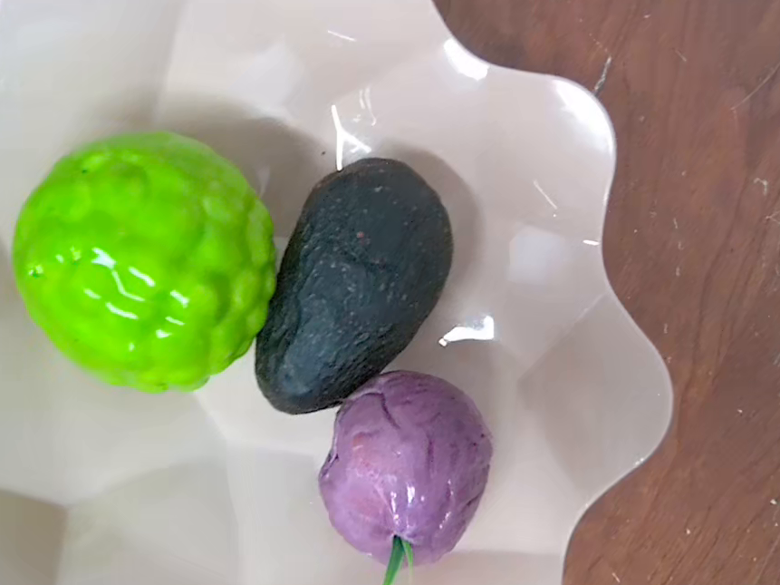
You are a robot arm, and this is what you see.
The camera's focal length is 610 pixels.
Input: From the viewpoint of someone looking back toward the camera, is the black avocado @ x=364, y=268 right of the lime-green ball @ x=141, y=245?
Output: No
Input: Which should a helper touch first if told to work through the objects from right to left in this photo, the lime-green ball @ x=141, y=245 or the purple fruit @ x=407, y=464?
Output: The purple fruit
